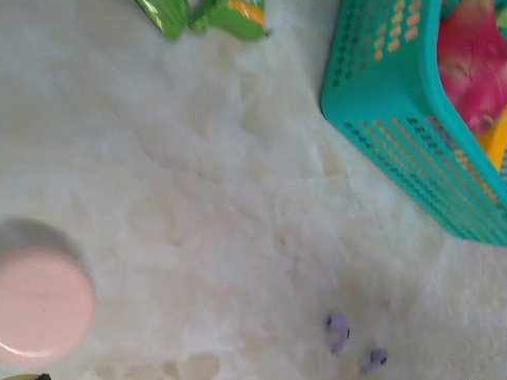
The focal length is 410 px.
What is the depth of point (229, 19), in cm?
24.8
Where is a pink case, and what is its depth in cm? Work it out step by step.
Position in the image: (28, 305)
Edge pixels: (29, 247), (29, 365)
Apparent span = 365 - 247 = 118 px
Physical span ≈ 4.7 cm
Distance from the camera = focal length * physical span / apparent span = 410 * 4.7 / 118 = 16.3 cm
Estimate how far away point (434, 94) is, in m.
0.224
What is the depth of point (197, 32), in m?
0.245
